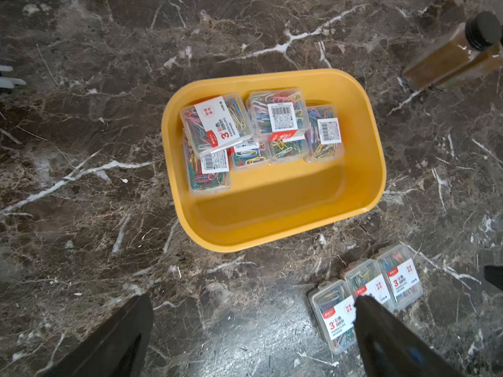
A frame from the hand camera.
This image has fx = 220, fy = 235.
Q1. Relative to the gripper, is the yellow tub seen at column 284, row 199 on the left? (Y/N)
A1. N

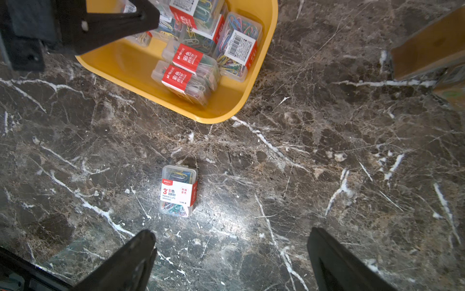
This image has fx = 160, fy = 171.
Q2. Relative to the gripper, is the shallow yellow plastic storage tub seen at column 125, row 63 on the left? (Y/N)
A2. Y

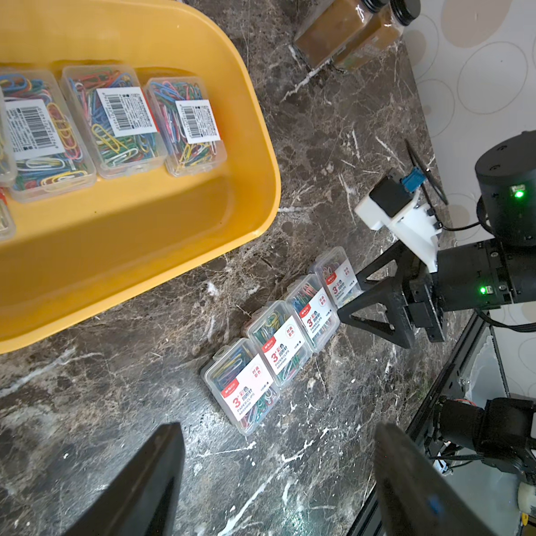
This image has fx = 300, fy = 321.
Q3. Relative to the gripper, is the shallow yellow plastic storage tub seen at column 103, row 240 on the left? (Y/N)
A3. Y

